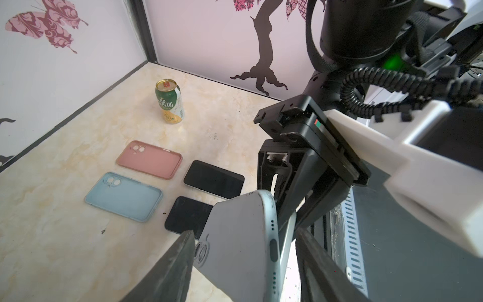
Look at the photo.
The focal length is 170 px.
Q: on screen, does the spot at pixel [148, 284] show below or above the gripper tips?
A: In the image, the spot at pixel [148, 284] is below the gripper tips.
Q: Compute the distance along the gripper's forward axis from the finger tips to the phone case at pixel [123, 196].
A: I'd say 232 millimeters.
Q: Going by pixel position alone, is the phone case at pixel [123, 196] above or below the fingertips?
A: The phone case at pixel [123, 196] appears above the fingertips in the 2D image.
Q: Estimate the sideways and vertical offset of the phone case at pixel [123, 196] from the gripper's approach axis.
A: It's 274 millimeters to the left and 185 millimeters down.
